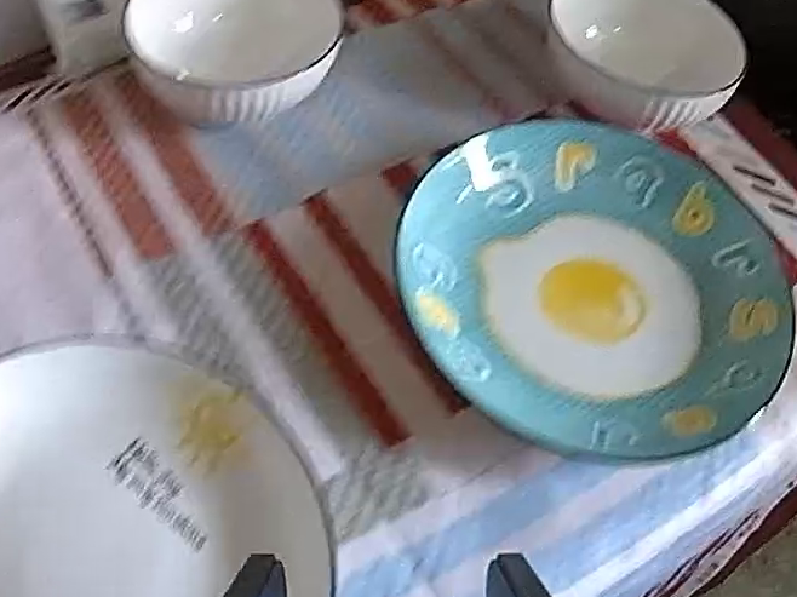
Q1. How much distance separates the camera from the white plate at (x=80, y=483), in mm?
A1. 365 millimeters.

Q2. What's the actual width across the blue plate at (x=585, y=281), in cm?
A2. 19.6 centimeters.

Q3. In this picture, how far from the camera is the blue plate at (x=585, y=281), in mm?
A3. 438 millimeters.

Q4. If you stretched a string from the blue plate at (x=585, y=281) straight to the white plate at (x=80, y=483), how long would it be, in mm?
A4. 257 millimeters.

